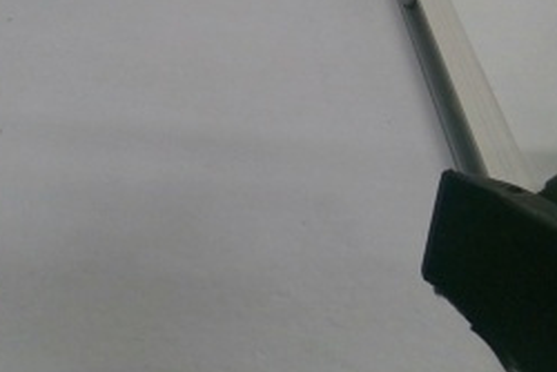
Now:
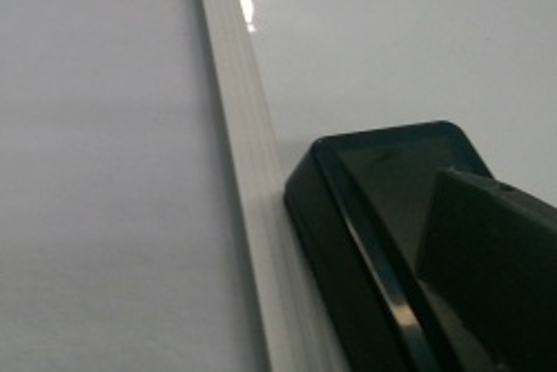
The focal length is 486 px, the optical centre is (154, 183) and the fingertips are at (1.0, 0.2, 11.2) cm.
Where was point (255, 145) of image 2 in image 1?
[501, 152]
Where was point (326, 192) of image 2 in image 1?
out of view
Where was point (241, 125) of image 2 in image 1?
[486, 133]
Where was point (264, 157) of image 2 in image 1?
[511, 163]
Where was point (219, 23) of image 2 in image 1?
[447, 42]
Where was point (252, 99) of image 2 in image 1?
[490, 110]
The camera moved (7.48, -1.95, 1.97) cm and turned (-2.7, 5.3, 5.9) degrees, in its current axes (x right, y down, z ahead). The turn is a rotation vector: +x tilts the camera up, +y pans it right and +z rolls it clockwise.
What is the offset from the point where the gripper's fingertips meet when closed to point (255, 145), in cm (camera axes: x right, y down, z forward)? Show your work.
Match in image 1: (501, 152)
Lens distortion: small
Corrected for the turn = (501, 152) rotated by (2.7, -5.3, -5.9) degrees = (433, 100)
Shift in x = 433 - 255 = 178 px
Pixels from centre = 433 - 154 = 279 px
Depth = (focal length × move right - pixels from centre × move ahead) / shift = (486 × 7.48 - 279 × 1.97) / 178 = (3635.28 - 549.63) / 178 = 3085.65 / 178 = 17.3 cm
Right of the camera = (x - centre x) × depth / focal length = (255 - 154) × 17.3 / 486 = 3.6 cm
Down from the camera = (y - centre y) × depth / focal length = (145 - 183) × 17.3 / 486 = -1.4 cm
From the fingertips = (right, down, depth) - fingertips = (3.6, -1.4, 17.3) - (1.0, 0.2, 11.2) = (2.6, -1.6, 6.1) cm
Between the fingers? no
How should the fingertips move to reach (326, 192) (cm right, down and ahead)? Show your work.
Match in image 1: out of view, so can't triangulate
Depth ≈ 13.0 cm
Right of the camera = (x - centre x) × depth / focal length = (326 - 154) × 13.0 / 486 = 4.6 cm
Down from the camera = (y - centre y) × depth / focal length = (192 - 183) × 13.0 / 486 = 0.2 cm
From the fingertips = (right, down, depth) - fingertips = (4.6, 0.2, 13.0) - (1.0, 0.2, 11.2) = (3.6, 0.0, 1.8) cm
Between the fingers? no
